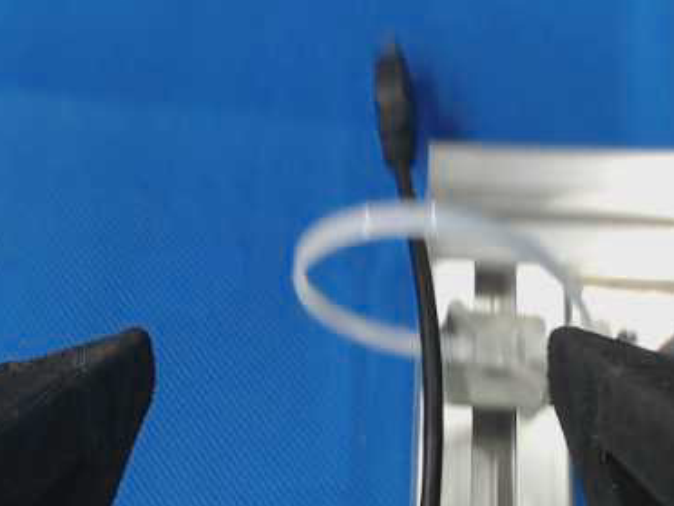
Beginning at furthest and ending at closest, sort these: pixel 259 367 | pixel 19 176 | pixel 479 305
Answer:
pixel 19 176 > pixel 259 367 > pixel 479 305

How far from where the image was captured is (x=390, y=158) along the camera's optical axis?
0.857ft

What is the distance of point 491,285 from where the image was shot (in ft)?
0.756

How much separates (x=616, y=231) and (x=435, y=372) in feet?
0.164

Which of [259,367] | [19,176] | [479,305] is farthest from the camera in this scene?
[19,176]

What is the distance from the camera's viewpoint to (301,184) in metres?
0.278

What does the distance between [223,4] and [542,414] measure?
0.475 feet

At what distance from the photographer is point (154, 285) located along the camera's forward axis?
268mm

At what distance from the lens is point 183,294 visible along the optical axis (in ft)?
0.874

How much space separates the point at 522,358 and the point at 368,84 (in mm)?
100

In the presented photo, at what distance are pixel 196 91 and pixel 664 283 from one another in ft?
0.410

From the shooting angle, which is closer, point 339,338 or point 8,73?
point 339,338

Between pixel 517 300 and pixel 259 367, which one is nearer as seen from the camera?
pixel 517 300

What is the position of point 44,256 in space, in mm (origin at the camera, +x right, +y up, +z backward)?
(-67, -1, -273)

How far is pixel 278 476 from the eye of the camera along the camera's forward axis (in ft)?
0.805

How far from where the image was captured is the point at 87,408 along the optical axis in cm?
12.9

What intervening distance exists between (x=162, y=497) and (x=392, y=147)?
90 millimetres

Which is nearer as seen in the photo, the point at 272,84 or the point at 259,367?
the point at 259,367

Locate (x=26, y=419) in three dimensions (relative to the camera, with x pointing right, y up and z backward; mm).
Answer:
(-29, -15, -108)

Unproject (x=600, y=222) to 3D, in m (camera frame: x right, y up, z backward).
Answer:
(0.053, 0.006, -0.235)

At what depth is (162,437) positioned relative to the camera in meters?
0.250

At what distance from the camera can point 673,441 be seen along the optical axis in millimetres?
105
